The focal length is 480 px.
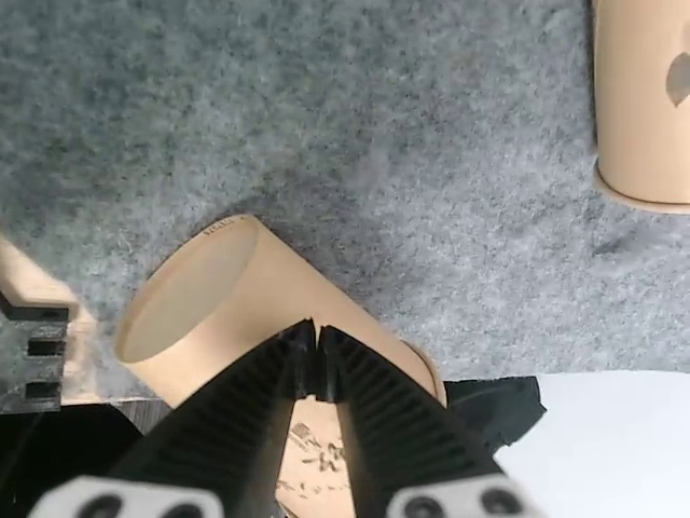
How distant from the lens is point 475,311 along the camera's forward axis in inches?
9.26

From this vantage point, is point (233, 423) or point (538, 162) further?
point (538, 162)

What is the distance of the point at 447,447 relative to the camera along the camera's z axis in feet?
0.29

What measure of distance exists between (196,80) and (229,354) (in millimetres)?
76

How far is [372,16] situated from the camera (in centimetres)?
14.6

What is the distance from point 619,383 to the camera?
701 millimetres

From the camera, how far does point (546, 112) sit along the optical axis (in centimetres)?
19.2

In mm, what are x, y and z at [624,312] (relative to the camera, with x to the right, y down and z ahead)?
(162, 32, 295)

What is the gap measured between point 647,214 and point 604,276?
3.9 centimetres

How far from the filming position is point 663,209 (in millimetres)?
185

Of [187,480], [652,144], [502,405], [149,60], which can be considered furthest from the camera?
[502,405]

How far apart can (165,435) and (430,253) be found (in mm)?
138

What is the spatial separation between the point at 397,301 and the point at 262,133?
0.312ft

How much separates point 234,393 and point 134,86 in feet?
0.28

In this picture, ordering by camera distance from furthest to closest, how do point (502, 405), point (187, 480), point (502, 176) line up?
point (502, 405)
point (502, 176)
point (187, 480)

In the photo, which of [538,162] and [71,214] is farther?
[538,162]

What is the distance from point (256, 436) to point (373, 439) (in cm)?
2.2

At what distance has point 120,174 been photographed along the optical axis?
138mm

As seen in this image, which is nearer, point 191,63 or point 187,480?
point 187,480

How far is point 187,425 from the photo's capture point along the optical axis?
90 millimetres

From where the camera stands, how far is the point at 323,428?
136 mm

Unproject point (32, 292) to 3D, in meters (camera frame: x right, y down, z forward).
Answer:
(-0.097, 0.010, 0.146)

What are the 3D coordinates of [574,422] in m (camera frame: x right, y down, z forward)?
(0.331, 0.247, 0.742)
